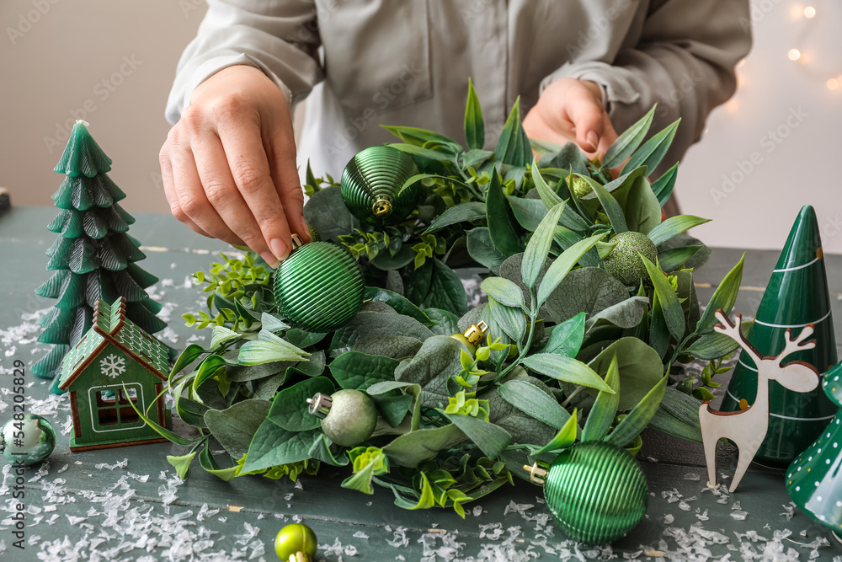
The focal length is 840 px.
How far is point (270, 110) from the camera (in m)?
0.629
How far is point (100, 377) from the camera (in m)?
0.536
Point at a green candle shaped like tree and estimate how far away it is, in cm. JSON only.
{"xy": [90, 254], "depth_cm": 60.3}
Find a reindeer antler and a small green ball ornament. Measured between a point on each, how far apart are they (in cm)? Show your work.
Reindeer antler: at (734, 333), depth ≈ 50.0 cm
Small green ball ornament: at (594, 491), depth ≈ 46.0 cm
Difference across the image ≈ 12.4 cm
Depth difference = 50.0 - 46.0 = 4.0 cm
Straight-line distance = √(difference across the image² + depth difference²) = √(12.4² + 4.0²) = 13.0 cm
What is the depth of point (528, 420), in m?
0.496
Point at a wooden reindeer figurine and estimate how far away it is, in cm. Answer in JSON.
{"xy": [756, 413], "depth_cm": 50.6}
